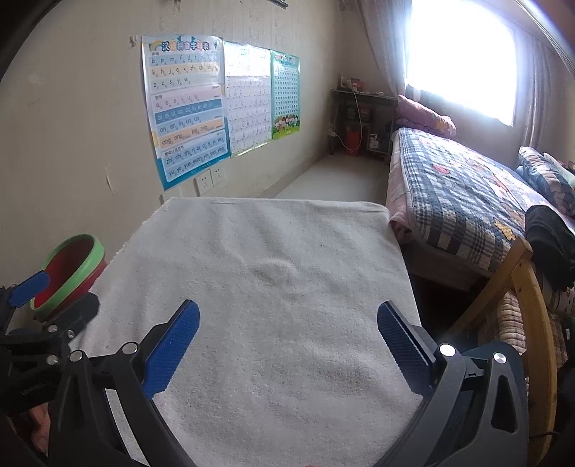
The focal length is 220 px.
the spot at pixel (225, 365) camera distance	212 millimetres
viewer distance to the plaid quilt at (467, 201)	438 millimetres
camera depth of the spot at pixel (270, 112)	1120 millimetres
